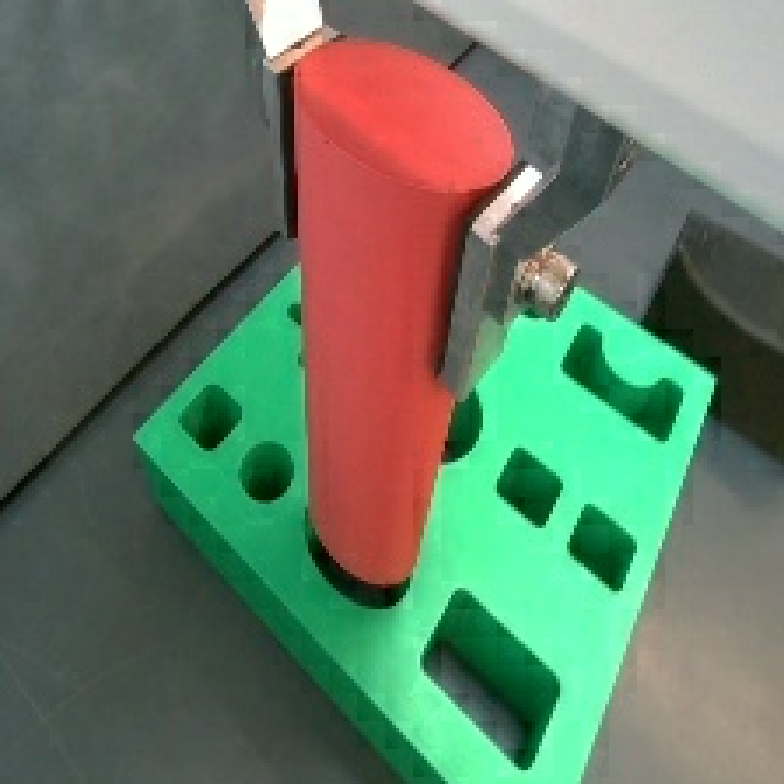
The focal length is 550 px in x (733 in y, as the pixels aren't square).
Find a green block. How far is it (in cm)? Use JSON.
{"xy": [488, 684], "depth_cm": 27.5}
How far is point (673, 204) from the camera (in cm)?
47.4
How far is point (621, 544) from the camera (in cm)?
27.2
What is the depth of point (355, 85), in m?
0.131
